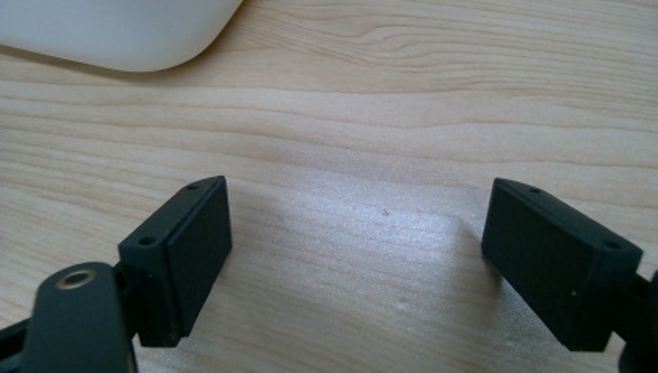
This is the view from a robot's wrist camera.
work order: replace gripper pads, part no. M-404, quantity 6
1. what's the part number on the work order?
the part number is M-404.
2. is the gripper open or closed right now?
it's open
3. what's the real distance the point at x=117, y=30 to point x=373, y=268
(Unit: metres) Tell me briefly.
Around 0.109 m, point to point.
4. Is the point at x=117, y=30 nearer to the point the photo was taken from than point x=334, y=84?
yes
5. Checking: how far is point x=427, y=322 from my camera right now (metres)? Answer in a sentence.
It's 0.093 m away.
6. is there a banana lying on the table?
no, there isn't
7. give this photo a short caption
robot gripper over a light wood surface
